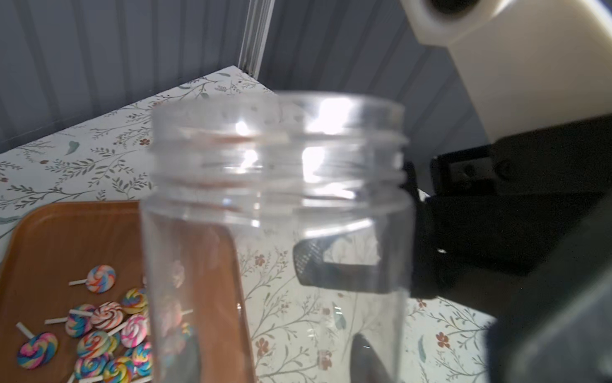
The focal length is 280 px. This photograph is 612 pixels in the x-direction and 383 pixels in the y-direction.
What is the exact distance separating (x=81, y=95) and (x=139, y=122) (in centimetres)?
8.1

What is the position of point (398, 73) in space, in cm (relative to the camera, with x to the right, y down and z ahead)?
(16.9, -20.6, 54.9)

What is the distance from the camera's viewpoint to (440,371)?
351mm

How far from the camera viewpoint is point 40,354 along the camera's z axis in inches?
8.21

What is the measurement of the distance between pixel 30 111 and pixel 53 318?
10.18 inches

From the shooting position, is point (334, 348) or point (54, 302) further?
point (54, 302)

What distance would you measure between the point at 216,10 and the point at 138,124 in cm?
25.6

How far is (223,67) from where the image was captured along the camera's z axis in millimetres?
618

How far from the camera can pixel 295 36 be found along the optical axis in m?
0.597

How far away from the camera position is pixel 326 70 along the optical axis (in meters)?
0.602

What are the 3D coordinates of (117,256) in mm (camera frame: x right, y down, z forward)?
(-207, 67, 282)

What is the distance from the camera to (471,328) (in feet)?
1.340

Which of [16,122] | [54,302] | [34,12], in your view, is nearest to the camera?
[54,302]

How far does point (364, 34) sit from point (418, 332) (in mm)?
474

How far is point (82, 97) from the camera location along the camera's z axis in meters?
0.369

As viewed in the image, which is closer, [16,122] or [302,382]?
[302,382]

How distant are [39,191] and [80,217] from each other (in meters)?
0.063

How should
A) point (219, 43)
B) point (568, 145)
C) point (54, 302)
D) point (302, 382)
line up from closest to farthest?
point (302, 382)
point (568, 145)
point (54, 302)
point (219, 43)

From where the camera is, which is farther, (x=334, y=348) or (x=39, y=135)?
(x=39, y=135)

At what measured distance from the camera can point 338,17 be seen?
54.5cm

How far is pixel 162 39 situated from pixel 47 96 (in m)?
0.191

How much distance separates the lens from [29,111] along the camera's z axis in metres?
0.319

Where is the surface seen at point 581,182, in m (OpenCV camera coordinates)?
(0.073, -0.002, 0.085)
